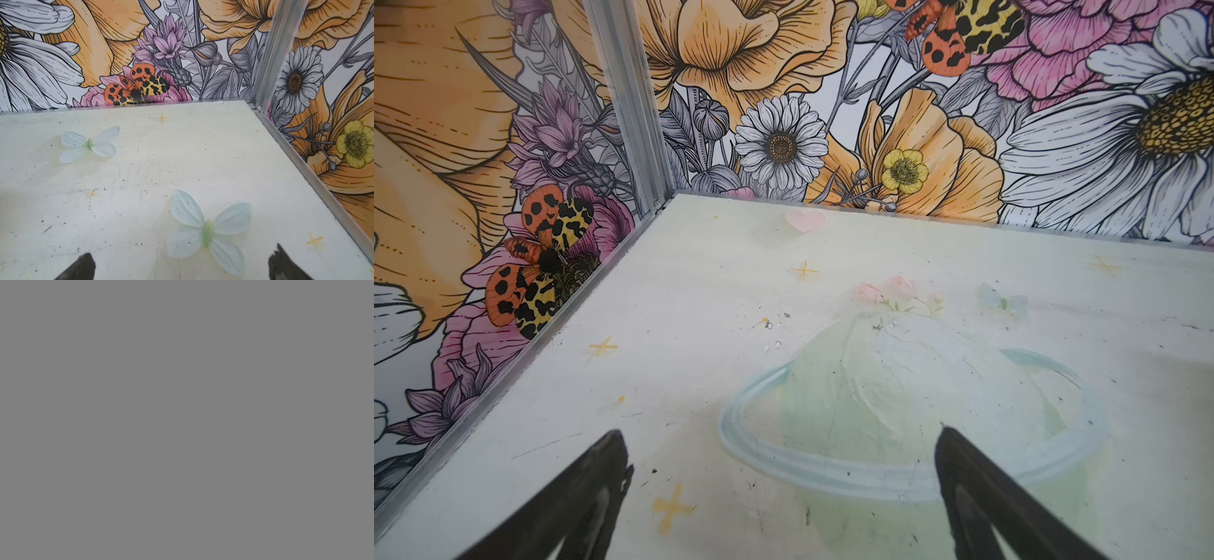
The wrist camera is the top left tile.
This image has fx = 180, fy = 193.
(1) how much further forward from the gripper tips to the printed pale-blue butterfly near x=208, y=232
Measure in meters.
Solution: 0.090 metres
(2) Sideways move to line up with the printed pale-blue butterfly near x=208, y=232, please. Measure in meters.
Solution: right by 0.033 metres
